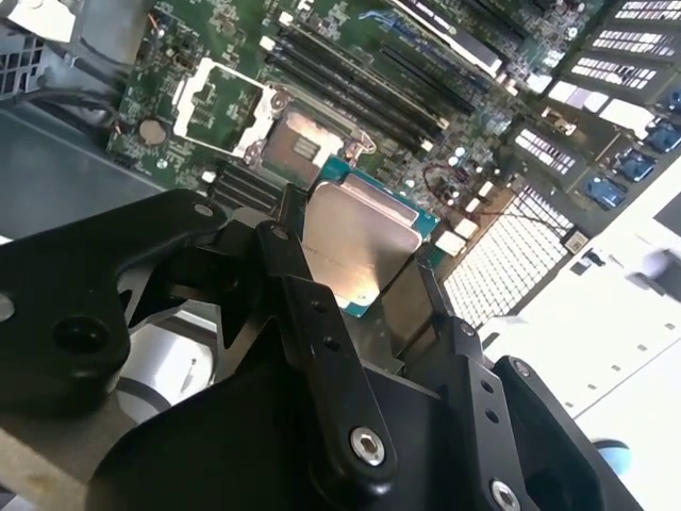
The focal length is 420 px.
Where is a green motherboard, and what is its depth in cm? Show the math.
Pixel: (268, 87)
Opposite edges: (120, 107), (526, 107)
Apparent size = 526 - 120 = 406 px
Physical size ≈ 32.5 cm
Distance from the camera = focal length * physical size / apparent size = 420 * 32.5 / 406 = 33.6 cm
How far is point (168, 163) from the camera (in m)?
0.357
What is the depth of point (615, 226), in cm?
23.2
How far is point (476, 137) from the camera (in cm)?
35.2
